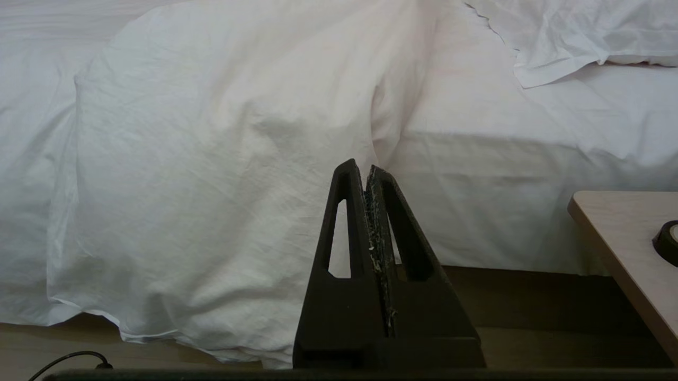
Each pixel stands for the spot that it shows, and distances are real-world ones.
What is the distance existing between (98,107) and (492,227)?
1.725ft

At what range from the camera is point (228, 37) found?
0.428 meters

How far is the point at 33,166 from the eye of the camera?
492 mm

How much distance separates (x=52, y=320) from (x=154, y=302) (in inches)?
13.95

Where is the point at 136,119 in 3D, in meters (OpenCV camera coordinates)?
(-0.235, -0.083, 0.395)

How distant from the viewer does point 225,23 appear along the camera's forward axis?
436 millimetres

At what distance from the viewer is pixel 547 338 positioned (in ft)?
2.516

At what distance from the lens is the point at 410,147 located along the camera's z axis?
434 millimetres

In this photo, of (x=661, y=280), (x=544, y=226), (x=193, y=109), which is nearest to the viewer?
(x=661, y=280)

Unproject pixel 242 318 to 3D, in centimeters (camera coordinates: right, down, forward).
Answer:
(-12.7, 16.5, 44.5)

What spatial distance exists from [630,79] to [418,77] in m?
0.304

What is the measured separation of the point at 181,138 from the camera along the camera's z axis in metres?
0.388

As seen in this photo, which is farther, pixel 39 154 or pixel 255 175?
pixel 39 154

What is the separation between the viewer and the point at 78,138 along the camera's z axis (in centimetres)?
40.2

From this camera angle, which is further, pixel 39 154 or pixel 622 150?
pixel 39 154

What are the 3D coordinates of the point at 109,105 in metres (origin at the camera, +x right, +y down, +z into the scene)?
(-0.272, -0.102, 0.402)

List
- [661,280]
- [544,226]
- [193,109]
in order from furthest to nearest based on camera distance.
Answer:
[544,226] → [193,109] → [661,280]

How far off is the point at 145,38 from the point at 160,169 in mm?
173

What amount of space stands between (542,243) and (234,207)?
42.6 cm

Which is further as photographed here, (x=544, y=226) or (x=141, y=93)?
(x=544, y=226)

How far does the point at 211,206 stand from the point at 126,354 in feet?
1.991

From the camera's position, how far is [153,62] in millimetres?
412

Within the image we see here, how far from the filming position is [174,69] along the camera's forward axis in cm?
40.8
